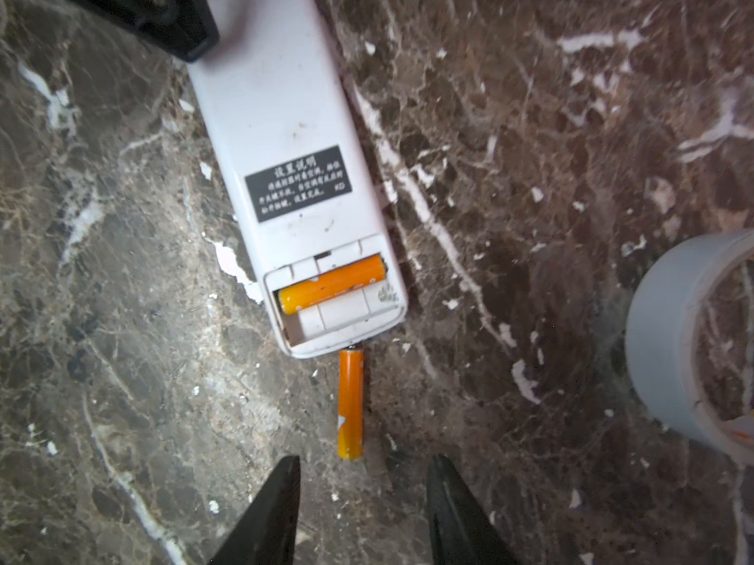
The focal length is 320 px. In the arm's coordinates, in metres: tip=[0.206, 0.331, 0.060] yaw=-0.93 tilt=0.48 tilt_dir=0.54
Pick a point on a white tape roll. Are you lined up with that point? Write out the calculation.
White tape roll: at (686, 273)
Spot straight below the gripper: (353, 425)
Offset right in the image: about 0.134 m
Offset up in the image: about 0.058 m
Image right, in the arm's axes = (cos(yaw), sin(yaw)) = (cos(-0.93), sin(-0.93)) = (0.598, -0.802)
Image up, in the arm's axes = (-sin(yaw), cos(yaw)) = (0.802, 0.598)
Move = offset right * image right + offset up * image up = 0.134 * (0.598, -0.802) + 0.058 * (0.802, 0.598) = (0.127, -0.073) m
New position = tip + move = (0.206, 0.331) + (0.127, -0.073) = (0.333, 0.258) m
Length of the move = sqrt(0.127^2 + (-0.073)^2) = 0.146 m
Lined up (within 0.02 m)? 0.146 >= 0.02, so no
